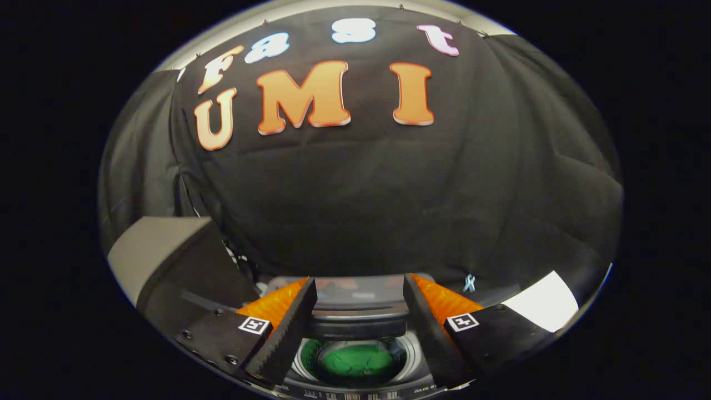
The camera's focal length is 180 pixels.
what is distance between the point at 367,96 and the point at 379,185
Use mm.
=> It's about 419 mm.
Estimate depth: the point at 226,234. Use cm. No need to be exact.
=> Approximately 91 cm.
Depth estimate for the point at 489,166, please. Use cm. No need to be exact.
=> 68 cm.
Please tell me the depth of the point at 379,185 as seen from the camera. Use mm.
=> Around 726 mm.
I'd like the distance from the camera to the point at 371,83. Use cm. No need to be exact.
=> Looks like 54 cm.
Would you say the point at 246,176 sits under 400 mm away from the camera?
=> no
